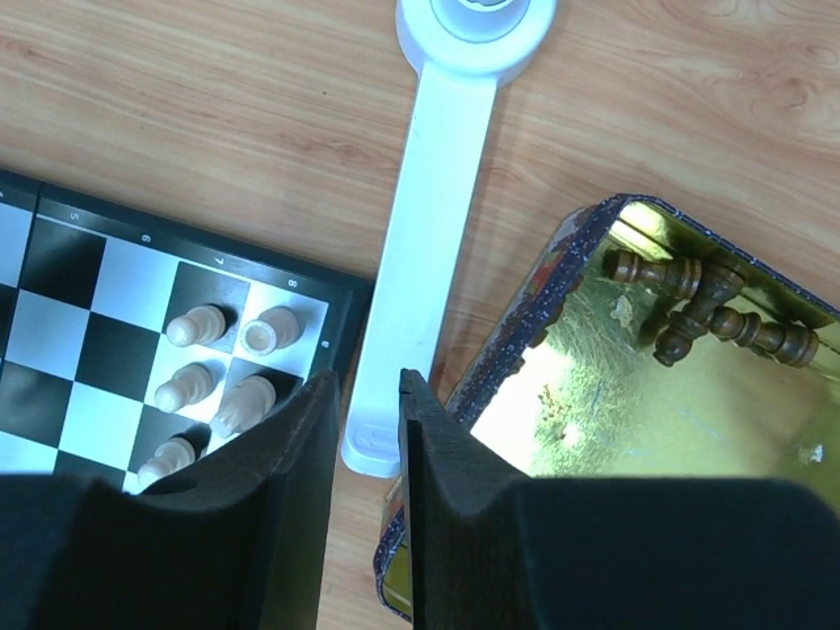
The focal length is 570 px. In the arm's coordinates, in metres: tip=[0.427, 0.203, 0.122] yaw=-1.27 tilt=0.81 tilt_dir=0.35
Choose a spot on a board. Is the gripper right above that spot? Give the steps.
Board: at (41, 276)
Where the gripper would land: (385, 350)
Offset right in the picture ~ -0.144 m
Offset up in the picture ~ 0.028 m
Picture right, in the arm's axes = (cos(yaw), sin(yaw)) = (cos(-1.27), sin(-1.27)) = (0.296, -0.955)
Picture up, in the arm's axes = (-sin(yaw), cos(yaw)) = (0.955, 0.296)
Move = offset right * picture right + offset up * picture up = -0.144 * (0.296, -0.955) + 0.028 * (0.955, 0.296) = (-0.016, 0.146) m
Goal = tip + move = (0.427, 0.203) + (-0.016, 0.146) = (0.411, 0.349) m
Distance to move = sqrt((-0.016)**2 + 0.146**2) = 0.147 m
Lined up (within 0.02 m)? 0.147 >= 0.02, so no
